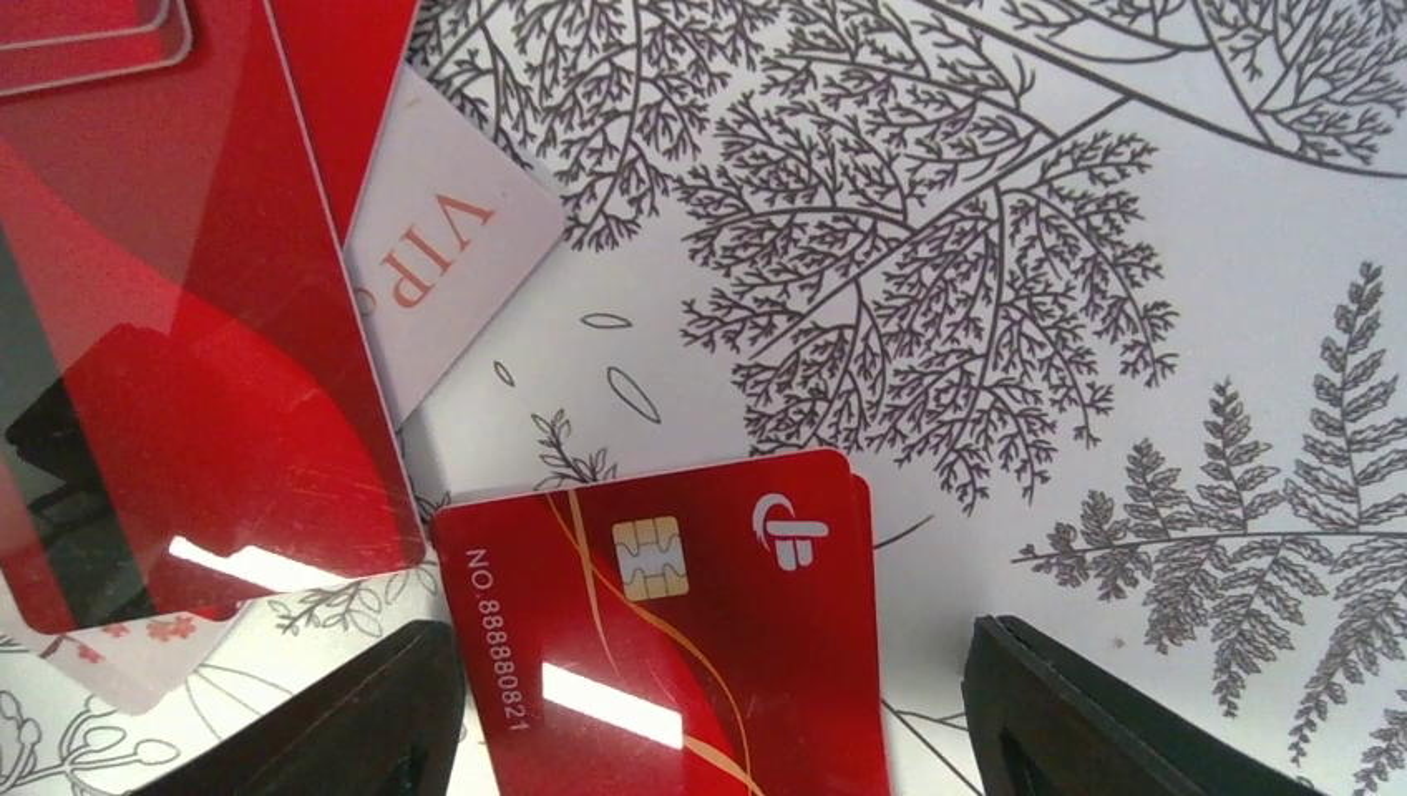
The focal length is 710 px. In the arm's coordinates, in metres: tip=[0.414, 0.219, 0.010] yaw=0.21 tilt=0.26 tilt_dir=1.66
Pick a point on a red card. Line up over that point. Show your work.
Red card: pixel (661, 596)
Going straight down, the gripper lands at: (720, 656)
Error right in the picture ≈ -0.008 m
Error up in the picture ≈ 0.009 m
Picture right, in the arm's axes = (cos(yaw), sin(yaw)) = (cos(0.21), sin(0.21)) = (0.978, 0.208)
Picture up, in the arm's axes = (-sin(yaw), cos(yaw)) = (-0.208, 0.978)
Move = error right * picture right + error up * picture up = -0.008 * (0.978, 0.208) + 0.009 * (-0.208, 0.978) = (-0.010, 0.007) m
Goal = tip + move = (0.414, 0.219) + (-0.010, 0.007) = (0.404, 0.226) m
Length of the move = sqrt((-0.010)^2 + 0.007^2) = 0.012 m
Lined up before the move (within 0.02 m)? 0.012 < 0.02, so yes
